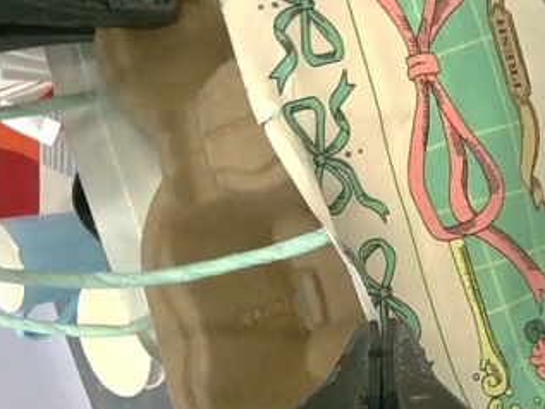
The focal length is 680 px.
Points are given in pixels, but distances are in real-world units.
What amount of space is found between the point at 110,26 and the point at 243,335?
0.325ft

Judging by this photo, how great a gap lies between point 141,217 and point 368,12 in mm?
101

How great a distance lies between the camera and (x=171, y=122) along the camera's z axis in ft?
0.686

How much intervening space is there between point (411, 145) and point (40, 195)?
2.308 feet

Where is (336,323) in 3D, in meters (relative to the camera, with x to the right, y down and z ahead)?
(0.019, 0.036, 0.200)

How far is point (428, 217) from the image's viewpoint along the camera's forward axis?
0.165 metres

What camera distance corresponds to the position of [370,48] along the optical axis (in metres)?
0.169

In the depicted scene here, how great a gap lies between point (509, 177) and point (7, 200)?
2.511 feet

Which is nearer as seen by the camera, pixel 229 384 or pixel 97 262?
pixel 229 384

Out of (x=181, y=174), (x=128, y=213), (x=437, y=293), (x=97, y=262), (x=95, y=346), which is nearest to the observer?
(x=437, y=293)

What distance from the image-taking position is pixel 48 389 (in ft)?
2.721

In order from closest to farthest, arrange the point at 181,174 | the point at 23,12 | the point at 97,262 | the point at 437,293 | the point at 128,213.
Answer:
the point at 437,293
the point at 23,12
the point at 181,174
the point at 128,213
the point at 97,262

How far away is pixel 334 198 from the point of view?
6.35 inches

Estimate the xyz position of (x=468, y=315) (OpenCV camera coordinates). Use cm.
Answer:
(4.9, 2.8, 16.4)

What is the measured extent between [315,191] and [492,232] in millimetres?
50

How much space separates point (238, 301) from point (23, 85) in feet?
0.903

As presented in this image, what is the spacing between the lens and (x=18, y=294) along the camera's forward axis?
655mm

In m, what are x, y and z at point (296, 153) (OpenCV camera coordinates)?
(0.006, -0.012, 0.158)

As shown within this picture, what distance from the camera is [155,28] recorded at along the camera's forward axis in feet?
0.739

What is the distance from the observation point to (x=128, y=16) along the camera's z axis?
0.213 metres

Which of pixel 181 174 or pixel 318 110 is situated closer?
pixel 318 110

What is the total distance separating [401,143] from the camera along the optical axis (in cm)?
16.6

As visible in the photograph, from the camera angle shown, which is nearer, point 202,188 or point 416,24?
point 416,24
